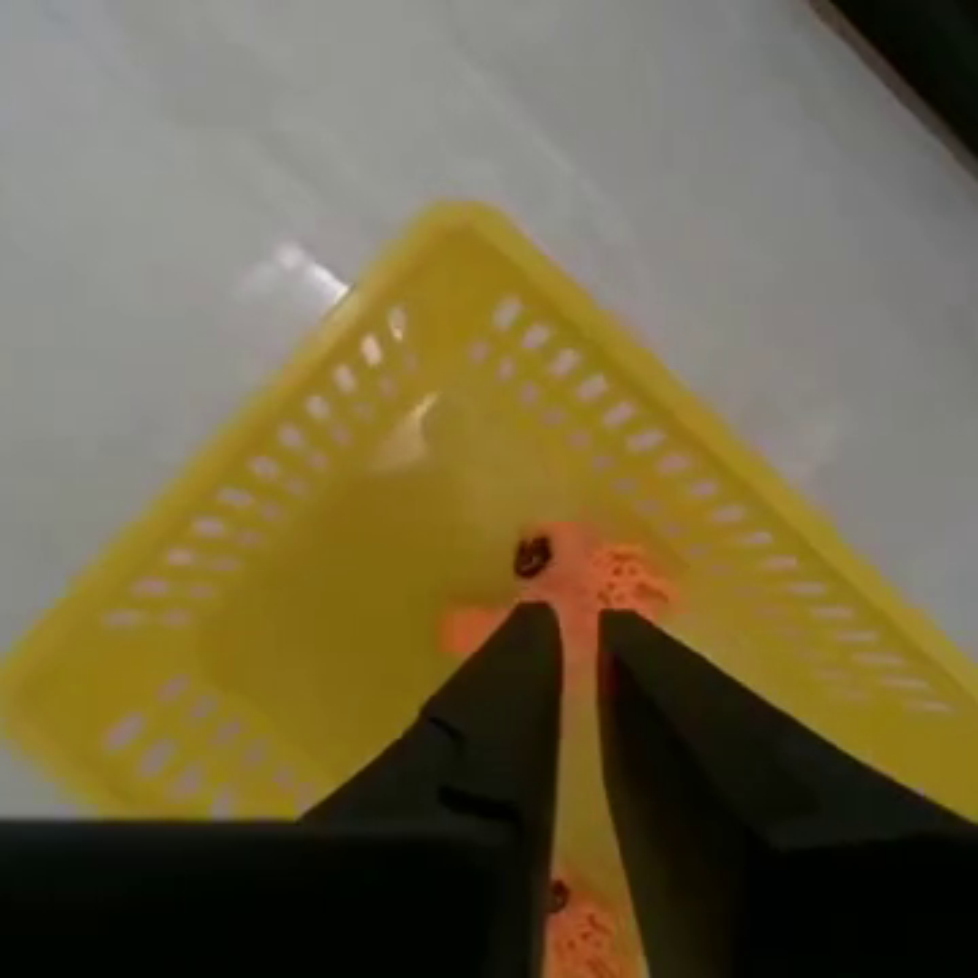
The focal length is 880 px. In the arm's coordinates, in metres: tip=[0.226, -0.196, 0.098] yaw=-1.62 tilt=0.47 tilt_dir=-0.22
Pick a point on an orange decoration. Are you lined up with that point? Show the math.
Orange decoration: pixel (555, 569)
Spot straight below the gripper: (497, 616)
Error right in the picture ≈ 0.011 m
Error up in the picture ≈ 0.012 m
Picture right, in the arm's axes = (cos(yaw), sin(yaw)) = (cos(-1.62), sin(-1.62)) = (-0.049, -0.999)
Picture up, in the arm's axes = (-sin(yaw), cos(yaw)) = (0.999, -0.049)
Move = error right · picture right + error up · picture up = 0.011 · (-0.049, -0.999) + 0.012 · (0.999, -0.049) = (0.011, -0.012) m
Target = tip + move = (0.226, -0.196) + (0.011, -0.012) = (0.237, -0.208) m
Length of the move = √(0.011² + (-0.012)²) = 0.016 m
Lined up (within 0.02 m)? 0.016 < 0.02, so yes
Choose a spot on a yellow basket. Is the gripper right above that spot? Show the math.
Yellow basket: pixel (273, 612)
Spot straight below the gripper: (497, 616)
Error right in the picture ≈ -0.052 m
Error up in the picture ≈ 0.000 m
Picture right, in the arm's axes = (cos(yaw), sin(yaw)) = (cos(-1.62), sin(-1.62)) = (-0.049, -0.999)
Picture up, in the arm's axes = (-sin(yaw), cos(yaw)) = (0.999, -0.049)
Move = error right · picture right + error up · picture up = -0.052 · (-0.049, -0.999) + 0.000 · (0.999, -0.049) = (0.003, 0.052) m
Target = tip + move = (0.226, -0.196) + (0.003, 0.052) = (0.229, -0.144) m
Length of the move = √(0.003² + 0.052²) = 0.052 m
Lined up (within 0.02 m)? 0.052 ≥ 0.02, so no
